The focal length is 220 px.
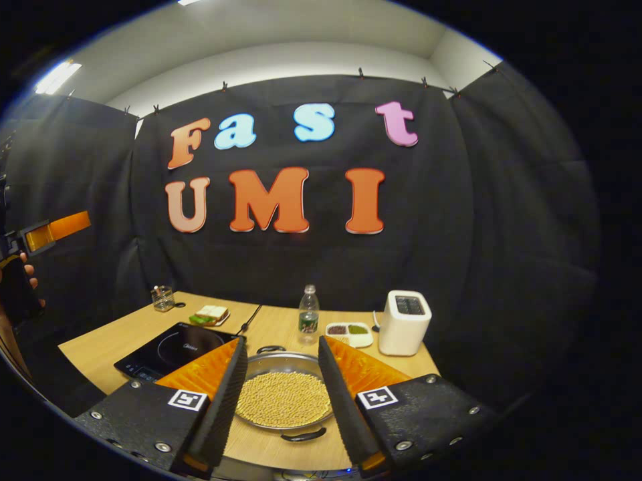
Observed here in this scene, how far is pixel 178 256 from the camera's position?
899 millimetres

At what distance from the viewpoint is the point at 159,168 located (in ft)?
2.54

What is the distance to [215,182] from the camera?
0.87 m

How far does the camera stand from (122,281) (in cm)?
75.2

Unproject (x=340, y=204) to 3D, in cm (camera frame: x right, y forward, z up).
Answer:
(7.9, 86.0, 16.0)

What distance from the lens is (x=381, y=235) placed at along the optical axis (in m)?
0.86

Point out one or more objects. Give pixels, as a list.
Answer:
- pot (281, 397)
- cooktop (172, 350)

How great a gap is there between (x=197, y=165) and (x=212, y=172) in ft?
0.31

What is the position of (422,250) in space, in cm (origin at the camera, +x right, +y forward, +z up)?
(42.8, 85.7, -3.7)

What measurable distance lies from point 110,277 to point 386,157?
4.719 ft

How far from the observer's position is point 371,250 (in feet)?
2.87

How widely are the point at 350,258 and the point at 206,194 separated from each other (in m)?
0.70

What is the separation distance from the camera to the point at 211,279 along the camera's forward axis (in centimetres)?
96.1

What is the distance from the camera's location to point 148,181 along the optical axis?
0.76 metres

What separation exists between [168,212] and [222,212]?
0.27 meters
